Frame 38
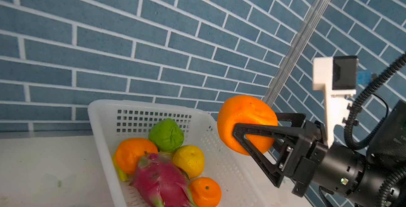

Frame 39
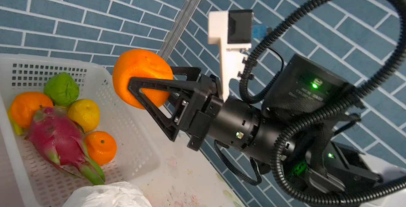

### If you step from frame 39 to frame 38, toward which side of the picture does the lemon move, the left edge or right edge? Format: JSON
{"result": "right edge"}

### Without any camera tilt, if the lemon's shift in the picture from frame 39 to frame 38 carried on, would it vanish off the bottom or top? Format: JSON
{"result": "bottom"}

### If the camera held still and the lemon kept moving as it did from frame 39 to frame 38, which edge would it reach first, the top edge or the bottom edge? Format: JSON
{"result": "the bottom edge"}

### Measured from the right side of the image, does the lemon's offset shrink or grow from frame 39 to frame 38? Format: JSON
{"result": "shrink"}

